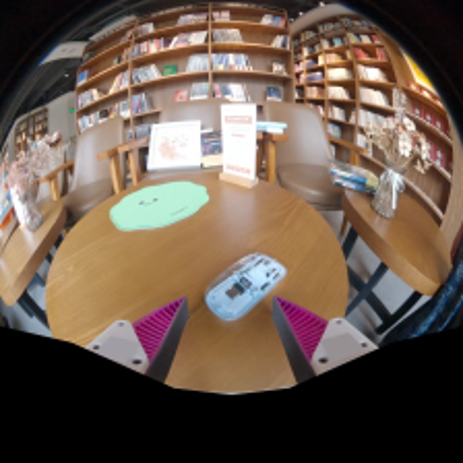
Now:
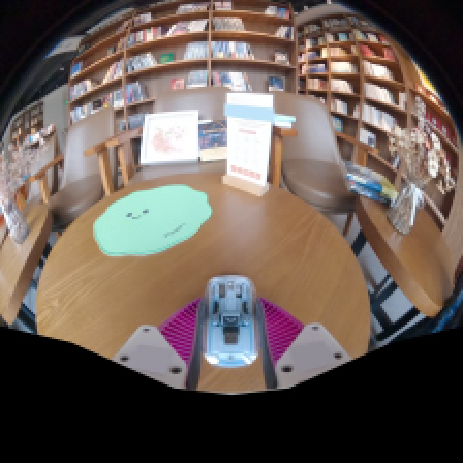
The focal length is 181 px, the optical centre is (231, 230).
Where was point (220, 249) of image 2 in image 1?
[214, 222]
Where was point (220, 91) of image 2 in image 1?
[220, 102]
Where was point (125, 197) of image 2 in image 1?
[137, 191]
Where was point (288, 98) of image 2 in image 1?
[283, 106]
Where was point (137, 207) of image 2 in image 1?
[148, 197]
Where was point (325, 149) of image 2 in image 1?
[319, 154]
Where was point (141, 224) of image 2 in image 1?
[151, 208]
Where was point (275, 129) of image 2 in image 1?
[268, 135]
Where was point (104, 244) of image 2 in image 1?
[119, 223]
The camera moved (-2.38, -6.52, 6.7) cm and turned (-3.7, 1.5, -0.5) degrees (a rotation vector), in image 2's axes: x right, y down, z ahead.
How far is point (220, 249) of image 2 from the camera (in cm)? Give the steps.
Same point in image 1: (214, 222)
Lens distortion: small
Without the rotation = (214, 222) rotated by (3.7, -1.5, 0.5) degrees = (209, 210)
Disparity in y = 210 − 249 = -39 px
Pixels from centre = 210 − 230 = -20 px
Depth = (focal length × move down − pixels from centre × move ahead) / disparity = (181 × (-6.52) − (-20) × 6.7) / (-39) = (-1180.12 − (-134)) / (-39) = -1046.12 / (-39) = 26.8 cm
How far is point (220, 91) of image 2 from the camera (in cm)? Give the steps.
Same point in image 1: (220, 102)
Lens distortion: too large to triangulate
Depth by eye ≈ 79.7 cm
